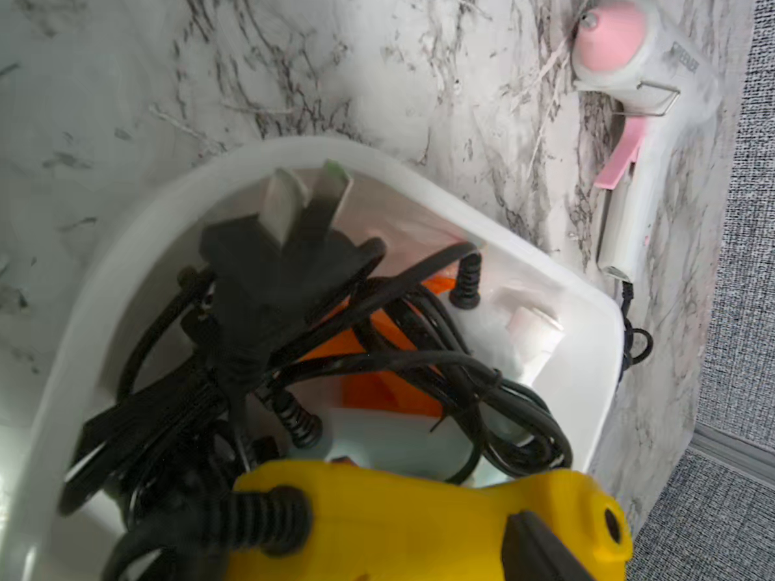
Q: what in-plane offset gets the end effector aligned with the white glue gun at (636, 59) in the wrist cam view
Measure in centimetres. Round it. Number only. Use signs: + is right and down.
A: 14, -8
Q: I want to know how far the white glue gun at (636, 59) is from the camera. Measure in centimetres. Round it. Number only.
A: 21
